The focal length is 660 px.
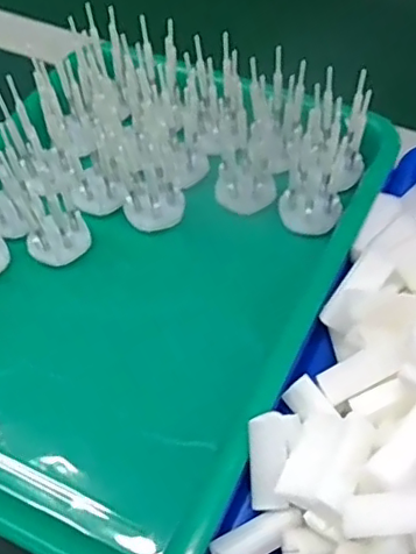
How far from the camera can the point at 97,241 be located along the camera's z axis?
430 mm

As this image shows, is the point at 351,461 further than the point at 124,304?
No

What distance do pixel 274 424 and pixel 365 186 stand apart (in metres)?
0.17

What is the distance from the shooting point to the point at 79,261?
42.5cm

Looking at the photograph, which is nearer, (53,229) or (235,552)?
(235,552)

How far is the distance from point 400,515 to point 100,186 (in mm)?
278

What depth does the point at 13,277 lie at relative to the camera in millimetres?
415

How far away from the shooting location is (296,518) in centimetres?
30.2

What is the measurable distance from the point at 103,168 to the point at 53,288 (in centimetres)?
8.4

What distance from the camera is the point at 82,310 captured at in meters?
0.41

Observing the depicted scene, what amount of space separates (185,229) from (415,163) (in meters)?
0.16

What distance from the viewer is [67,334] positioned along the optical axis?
401 mm

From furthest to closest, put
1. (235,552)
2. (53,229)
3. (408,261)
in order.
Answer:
(53,229), (408,261), (235,552)

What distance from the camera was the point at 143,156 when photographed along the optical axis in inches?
17.71

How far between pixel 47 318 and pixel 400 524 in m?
0.24

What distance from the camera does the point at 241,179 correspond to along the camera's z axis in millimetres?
424

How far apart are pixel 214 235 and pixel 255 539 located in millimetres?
198

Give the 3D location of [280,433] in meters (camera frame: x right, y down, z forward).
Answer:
(0.035, 0.076, 0.311)

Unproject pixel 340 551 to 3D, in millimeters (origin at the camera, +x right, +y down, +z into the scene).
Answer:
(61, 125, 287)

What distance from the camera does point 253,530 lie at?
299 mm

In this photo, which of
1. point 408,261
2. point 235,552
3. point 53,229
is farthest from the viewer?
point 53,229

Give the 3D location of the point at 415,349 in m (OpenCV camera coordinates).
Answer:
(0.093, 0.033, 0.291)
